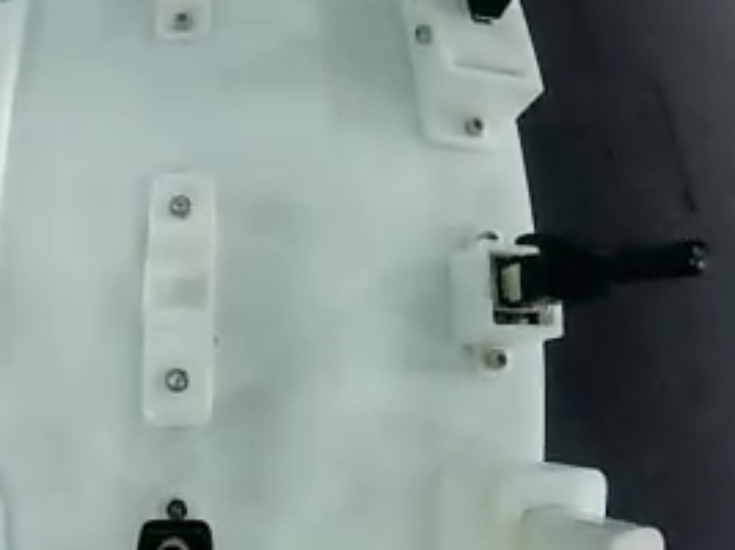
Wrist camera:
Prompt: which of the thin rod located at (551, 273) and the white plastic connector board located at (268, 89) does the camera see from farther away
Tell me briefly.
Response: Probably the white plastic connector board.

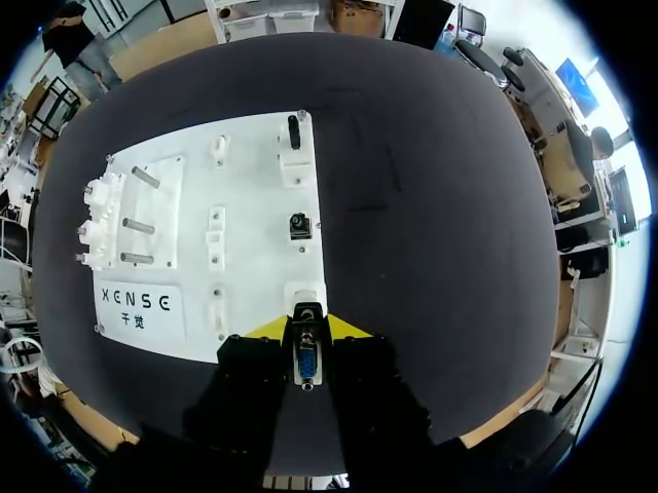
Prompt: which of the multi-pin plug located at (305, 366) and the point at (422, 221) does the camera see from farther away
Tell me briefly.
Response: Probably the point at (422, 221).

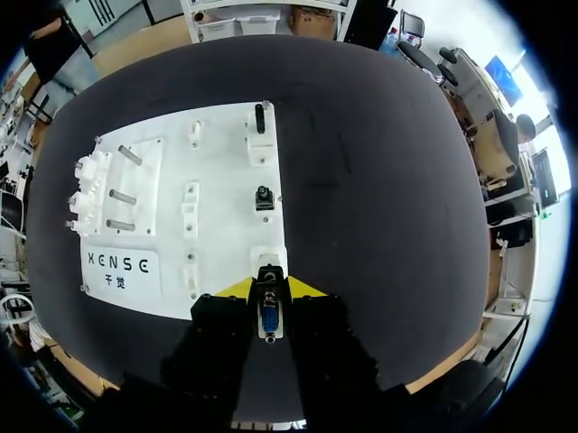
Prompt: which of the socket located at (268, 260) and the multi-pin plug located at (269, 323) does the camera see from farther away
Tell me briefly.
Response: Probably the socket.

